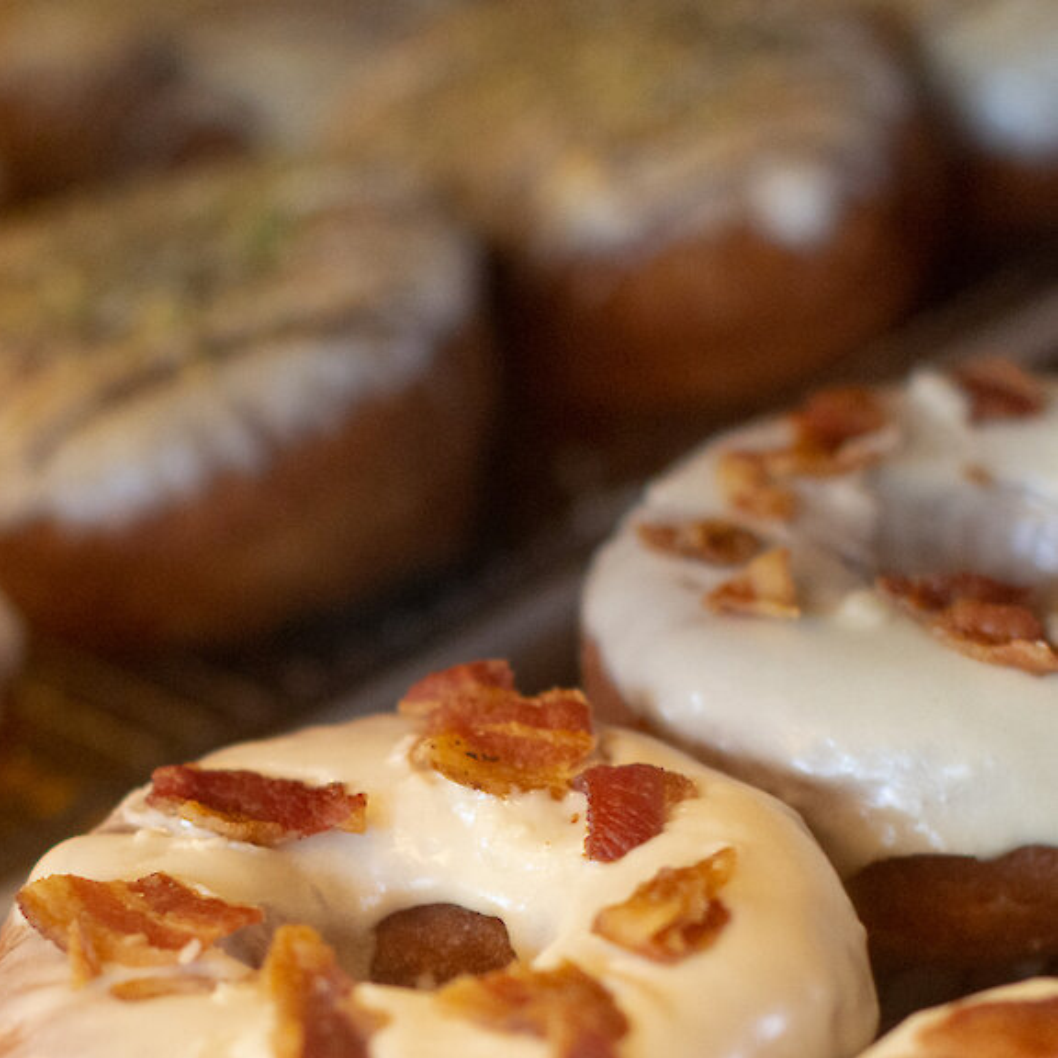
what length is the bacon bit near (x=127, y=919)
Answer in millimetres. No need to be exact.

23 millimetres.

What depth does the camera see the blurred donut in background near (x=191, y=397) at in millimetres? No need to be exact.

401 millimetres.

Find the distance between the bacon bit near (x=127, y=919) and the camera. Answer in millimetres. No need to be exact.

258 millimetres.

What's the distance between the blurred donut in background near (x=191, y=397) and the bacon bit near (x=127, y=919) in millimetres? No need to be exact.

162 millimetres.

